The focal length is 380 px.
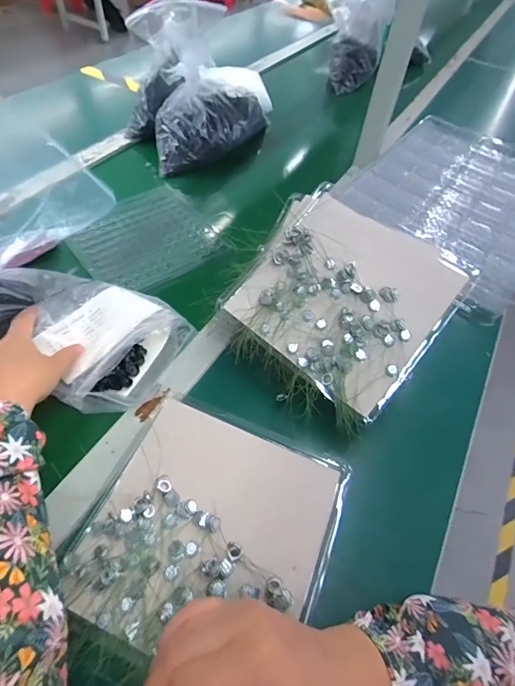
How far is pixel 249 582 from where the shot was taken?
31.3 centimetres

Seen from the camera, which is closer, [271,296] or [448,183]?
[271,296]

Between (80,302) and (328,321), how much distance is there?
29.6 centimetres

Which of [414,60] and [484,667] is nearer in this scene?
[484,667]

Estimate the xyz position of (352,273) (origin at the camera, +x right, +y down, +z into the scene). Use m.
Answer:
(0.104, -0.076, 0.420)

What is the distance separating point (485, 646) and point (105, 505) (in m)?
0.316

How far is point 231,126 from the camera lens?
75.3 centimetres

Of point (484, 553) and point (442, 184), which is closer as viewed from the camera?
point (442, 184)

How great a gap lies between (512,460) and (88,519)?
55.78 inches

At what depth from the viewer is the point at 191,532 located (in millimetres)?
335

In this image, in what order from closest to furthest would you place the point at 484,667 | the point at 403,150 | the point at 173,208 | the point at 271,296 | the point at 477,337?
the point at 484,667
the point at 271,296
the point at 477,337
the point at 173,208
the point at 403,150

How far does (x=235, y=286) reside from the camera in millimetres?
436

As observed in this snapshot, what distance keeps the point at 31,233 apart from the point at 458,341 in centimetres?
62.8

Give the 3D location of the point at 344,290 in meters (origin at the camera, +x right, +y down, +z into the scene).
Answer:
(0.097, -0.058, 0.424)

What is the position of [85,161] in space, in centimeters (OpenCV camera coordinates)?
(-32.9, -34.7, 72.9)

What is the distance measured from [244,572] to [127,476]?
0.136 metres

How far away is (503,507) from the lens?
124.7 centimetres

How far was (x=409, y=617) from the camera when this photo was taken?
0.271m

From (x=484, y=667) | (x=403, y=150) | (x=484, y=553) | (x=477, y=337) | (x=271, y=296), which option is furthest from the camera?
(x=484, y=553)

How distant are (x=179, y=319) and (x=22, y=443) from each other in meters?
0.224

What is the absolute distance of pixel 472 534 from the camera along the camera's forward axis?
4.119 feet

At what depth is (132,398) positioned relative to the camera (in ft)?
1.381

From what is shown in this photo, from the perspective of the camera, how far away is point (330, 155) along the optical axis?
114.3cm
